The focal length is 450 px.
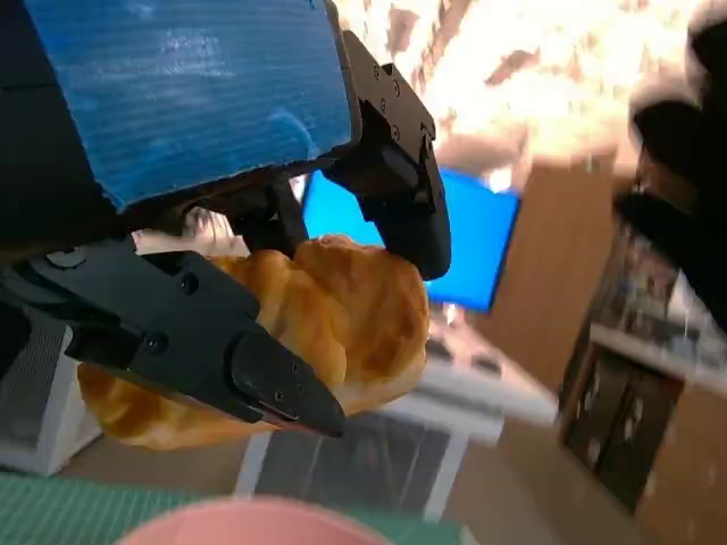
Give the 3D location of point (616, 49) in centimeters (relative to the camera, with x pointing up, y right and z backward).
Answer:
(169.9, 190.9, -331.1)

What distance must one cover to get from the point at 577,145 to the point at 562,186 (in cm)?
58.7

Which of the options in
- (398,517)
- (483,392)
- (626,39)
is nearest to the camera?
(398,517)

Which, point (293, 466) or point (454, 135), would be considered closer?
point (293, 466)

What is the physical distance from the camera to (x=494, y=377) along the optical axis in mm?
1126

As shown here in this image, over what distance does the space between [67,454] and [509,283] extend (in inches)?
121.06

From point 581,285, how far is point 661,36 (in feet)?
5.900

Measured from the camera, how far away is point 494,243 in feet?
4.068

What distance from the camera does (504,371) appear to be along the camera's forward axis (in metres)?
1.215

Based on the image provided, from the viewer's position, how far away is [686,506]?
6.177ft

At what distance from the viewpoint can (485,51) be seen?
364.5cm

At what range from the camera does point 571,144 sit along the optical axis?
3796 mm

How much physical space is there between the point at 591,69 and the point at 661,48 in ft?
1.728

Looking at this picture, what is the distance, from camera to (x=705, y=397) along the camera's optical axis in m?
2.017

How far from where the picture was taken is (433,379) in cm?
105.9

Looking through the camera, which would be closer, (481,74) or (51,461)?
(51,461)

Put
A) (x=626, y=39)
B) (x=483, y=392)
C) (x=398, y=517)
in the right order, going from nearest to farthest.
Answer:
(x=398, y=517) < (x=483, y=392) < (x=626, y=39)

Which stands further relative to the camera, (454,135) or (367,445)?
(454,135)

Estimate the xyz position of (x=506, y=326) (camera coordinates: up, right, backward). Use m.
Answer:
(-0.400, 1.126, -3.482)

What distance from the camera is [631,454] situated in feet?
7.491

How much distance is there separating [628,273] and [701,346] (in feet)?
2.517

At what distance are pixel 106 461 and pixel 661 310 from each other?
2.973 m

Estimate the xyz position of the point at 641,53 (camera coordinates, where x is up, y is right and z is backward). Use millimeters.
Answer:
(1634, 2058, -3250)
